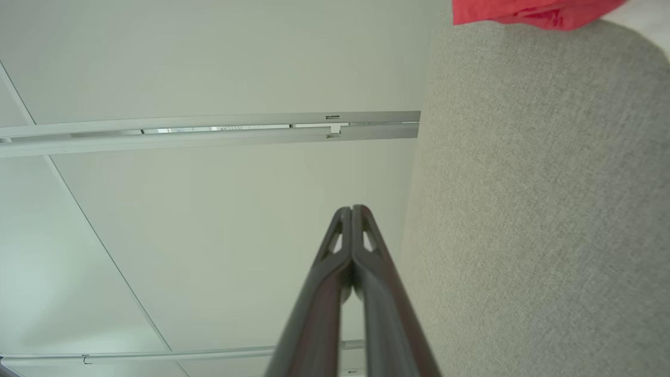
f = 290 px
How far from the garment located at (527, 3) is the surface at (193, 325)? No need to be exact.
121 centimeters
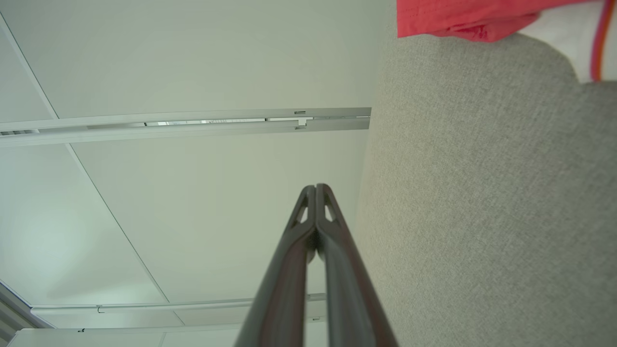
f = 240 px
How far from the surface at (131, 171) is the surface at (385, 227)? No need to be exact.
78 centimeters
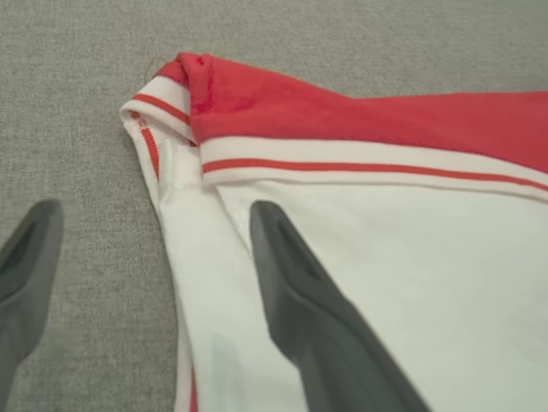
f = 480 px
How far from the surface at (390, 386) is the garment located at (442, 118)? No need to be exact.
17 centimeters
